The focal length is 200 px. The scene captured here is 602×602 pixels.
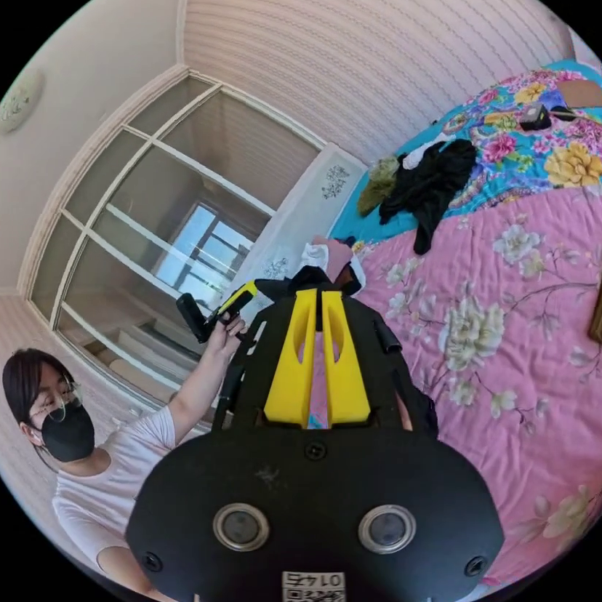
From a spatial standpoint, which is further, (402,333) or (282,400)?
(402,333)

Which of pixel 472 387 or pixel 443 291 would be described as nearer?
pixel 472 387

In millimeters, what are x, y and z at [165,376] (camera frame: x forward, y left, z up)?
(1547, 1224, -677)

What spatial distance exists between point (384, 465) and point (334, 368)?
0.126 feet

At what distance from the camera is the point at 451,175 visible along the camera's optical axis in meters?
0.44

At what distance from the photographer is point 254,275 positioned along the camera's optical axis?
1.33 meters

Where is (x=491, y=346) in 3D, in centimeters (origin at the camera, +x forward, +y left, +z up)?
(22.7, -29.5, -7.6)

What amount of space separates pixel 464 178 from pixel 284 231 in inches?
43.70

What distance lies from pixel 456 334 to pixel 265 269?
1200 mm

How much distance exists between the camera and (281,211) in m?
1.32

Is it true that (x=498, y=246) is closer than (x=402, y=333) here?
Yes

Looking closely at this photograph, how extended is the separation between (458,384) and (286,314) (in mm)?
325

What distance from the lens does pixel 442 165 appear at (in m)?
0.48

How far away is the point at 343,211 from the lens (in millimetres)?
1345

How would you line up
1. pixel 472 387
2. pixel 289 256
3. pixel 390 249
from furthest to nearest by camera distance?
pixel 289 256 → pixel 390 249 → pixel 472 387

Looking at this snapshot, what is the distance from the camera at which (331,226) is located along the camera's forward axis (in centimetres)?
138.5

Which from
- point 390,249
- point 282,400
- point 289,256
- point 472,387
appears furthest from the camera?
point 289,256

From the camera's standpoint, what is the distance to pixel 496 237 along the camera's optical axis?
0.28 m

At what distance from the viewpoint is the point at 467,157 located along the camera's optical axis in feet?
1.39

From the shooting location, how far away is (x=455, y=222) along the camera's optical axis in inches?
16.18

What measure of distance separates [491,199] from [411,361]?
44.6 cm

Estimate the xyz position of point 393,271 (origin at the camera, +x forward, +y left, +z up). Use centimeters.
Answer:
(56.7, -27.8, 8.8)

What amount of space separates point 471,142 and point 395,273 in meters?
0.62
